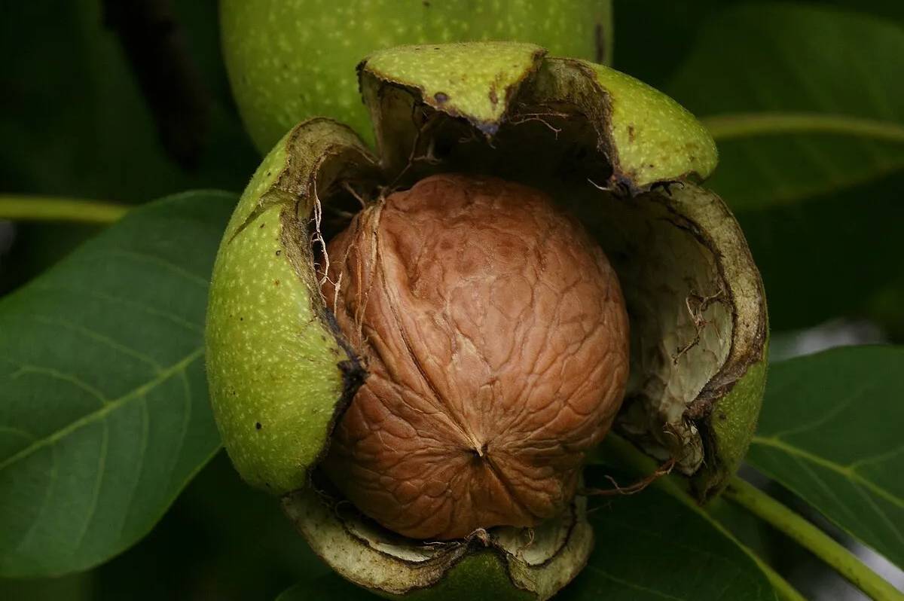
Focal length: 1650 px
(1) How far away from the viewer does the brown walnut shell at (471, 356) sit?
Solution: 16.3 cm
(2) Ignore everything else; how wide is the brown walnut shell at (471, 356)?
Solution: 3.6 cm
